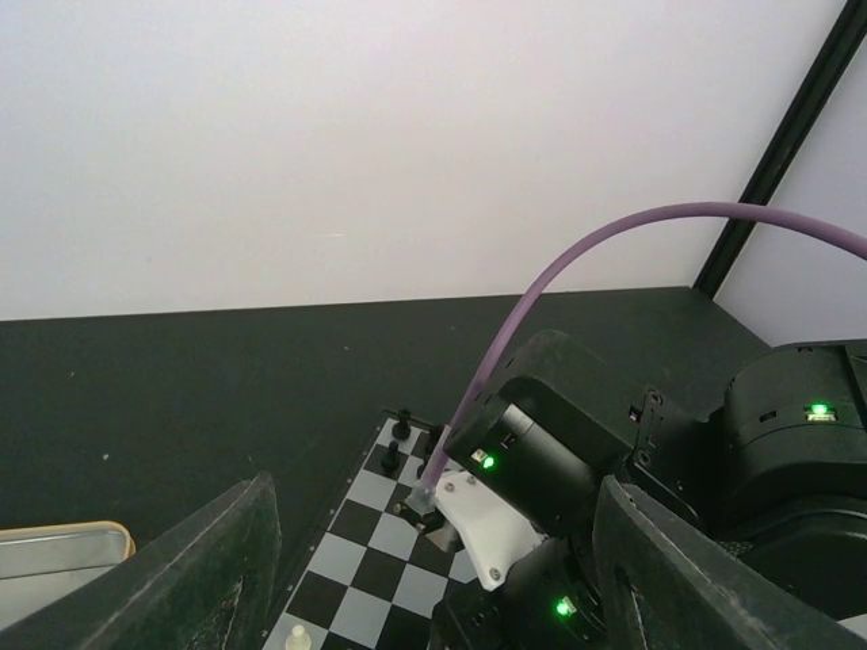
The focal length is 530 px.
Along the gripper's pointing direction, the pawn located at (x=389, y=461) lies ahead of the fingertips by 0.286 m.
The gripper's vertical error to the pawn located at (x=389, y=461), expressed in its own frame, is 0.225 m down.
